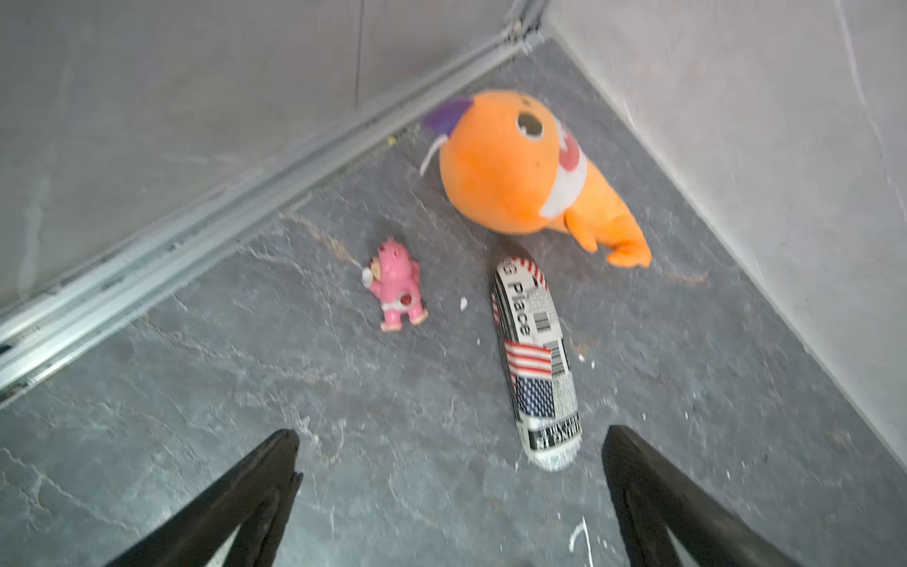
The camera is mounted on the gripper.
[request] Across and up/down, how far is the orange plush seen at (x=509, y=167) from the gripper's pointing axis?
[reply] Go 0.040 m right and 0.048 m up.
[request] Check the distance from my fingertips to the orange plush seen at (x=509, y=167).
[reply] It measures 0.177 m.
